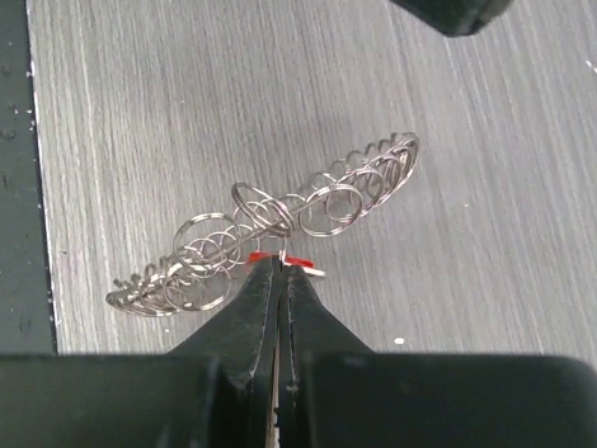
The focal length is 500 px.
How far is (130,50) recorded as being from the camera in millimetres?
289

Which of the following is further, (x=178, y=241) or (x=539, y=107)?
(x=539, y=107)

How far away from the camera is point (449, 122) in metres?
0.322

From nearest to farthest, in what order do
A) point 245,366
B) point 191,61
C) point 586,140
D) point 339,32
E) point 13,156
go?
point 245,366 < point 13,156 < point 191,61 < point 339,32 < point 586,140

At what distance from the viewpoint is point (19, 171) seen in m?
0.269

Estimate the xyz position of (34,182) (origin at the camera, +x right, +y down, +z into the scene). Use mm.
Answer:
(-146, -23, 270)

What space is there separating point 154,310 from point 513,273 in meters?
0.220

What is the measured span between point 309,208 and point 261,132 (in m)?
0.054

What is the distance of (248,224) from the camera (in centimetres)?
29.0

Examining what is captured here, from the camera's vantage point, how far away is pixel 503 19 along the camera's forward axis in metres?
0.341

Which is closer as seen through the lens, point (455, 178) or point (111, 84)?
point (111, 84)

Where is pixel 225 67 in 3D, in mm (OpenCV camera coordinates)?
(-44, -95, 299)

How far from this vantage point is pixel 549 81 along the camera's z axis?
1.118 ft

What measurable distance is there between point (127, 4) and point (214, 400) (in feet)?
1.007

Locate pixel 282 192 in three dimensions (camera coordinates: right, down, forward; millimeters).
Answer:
(-10, -19, 295)

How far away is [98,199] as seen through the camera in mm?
275

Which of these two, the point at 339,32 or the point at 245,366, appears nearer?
the point at 245,366

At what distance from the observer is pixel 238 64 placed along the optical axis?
0.300 m

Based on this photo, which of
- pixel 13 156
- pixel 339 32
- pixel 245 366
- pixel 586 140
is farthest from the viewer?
pixel 586 140

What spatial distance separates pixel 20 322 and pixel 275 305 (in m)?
0.209

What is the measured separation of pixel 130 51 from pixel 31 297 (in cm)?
15.0

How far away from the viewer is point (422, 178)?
313 mm

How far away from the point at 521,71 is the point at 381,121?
0.110 meters
